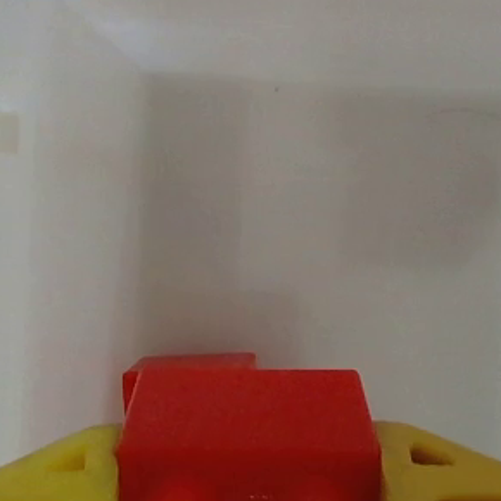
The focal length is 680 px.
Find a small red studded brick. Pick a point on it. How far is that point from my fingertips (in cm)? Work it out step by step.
Where the fingertips would meet: pixel (249, 467), depth ≈ 9.3 cm
Small red studded brick: pixel (247, 460), depth ≈ 7.6 cm
Ahead = object depth - fingertip depth = 7.6 - 9.3 = -1.7 cm
Right of the fingertips ≈ 0.0 cm
Down from the fingertips ≈ -0.7 cm
Distance = √(ahead² + right² + down²) = √((-1.7)² + 0.0² + (-0.7)²) = 1.8 cm
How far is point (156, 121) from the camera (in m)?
0.189
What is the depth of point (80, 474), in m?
0.076
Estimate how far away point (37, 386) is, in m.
0.119
